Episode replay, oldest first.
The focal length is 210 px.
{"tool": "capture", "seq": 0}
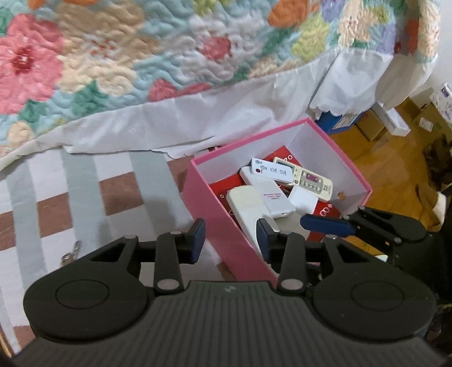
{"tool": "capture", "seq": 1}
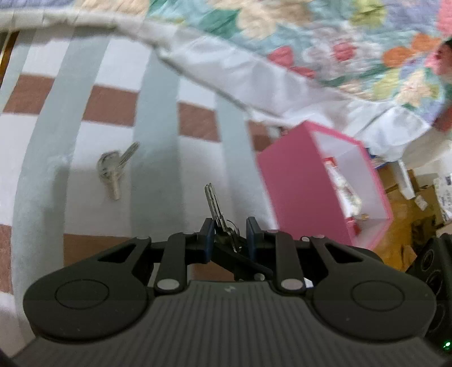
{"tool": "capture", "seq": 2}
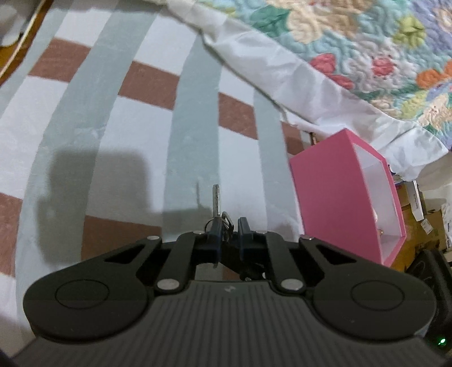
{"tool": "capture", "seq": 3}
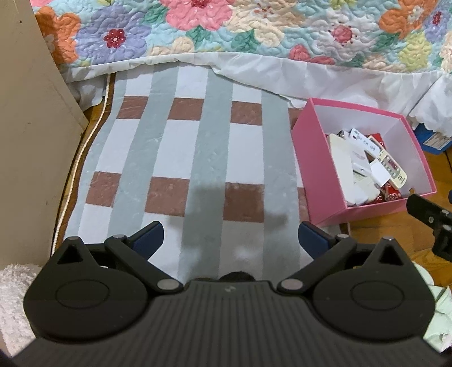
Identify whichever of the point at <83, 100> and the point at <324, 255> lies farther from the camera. The point at <83, 100>
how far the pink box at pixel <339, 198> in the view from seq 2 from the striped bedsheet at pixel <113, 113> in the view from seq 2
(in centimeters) 29.5 centimeters
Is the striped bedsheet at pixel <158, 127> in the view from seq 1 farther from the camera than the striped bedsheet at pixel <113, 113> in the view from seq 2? Yes
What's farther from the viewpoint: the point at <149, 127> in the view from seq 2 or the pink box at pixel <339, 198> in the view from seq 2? The pink box at pixel <339, 198> in the view from seq 2
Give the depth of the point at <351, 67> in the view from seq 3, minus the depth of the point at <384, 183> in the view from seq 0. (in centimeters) -20.3 centimeters
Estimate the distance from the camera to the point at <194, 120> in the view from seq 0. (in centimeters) 36.8 centimeters
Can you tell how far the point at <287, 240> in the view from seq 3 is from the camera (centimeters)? 33.7 centimeters
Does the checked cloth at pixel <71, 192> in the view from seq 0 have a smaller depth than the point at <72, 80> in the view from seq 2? No
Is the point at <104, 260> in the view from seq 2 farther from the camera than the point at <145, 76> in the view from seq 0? No
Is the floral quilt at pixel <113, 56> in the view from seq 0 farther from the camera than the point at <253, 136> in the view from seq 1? No
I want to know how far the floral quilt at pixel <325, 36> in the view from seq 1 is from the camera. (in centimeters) 26.2 centimeters
